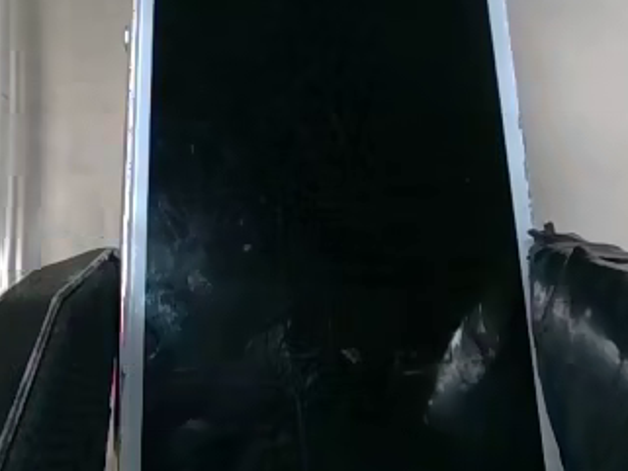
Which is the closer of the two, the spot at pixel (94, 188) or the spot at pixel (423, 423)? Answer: the spot at pixel (423, 423)
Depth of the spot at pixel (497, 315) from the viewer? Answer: approximately 100 millimetres
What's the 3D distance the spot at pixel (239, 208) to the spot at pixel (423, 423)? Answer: approximately 35 millimetres
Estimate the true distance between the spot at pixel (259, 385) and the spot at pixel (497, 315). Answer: approximately 31 millimetres
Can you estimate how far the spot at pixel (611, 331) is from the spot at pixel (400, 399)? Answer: approximately 26 millimetres
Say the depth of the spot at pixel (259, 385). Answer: approximately 93 millimetres
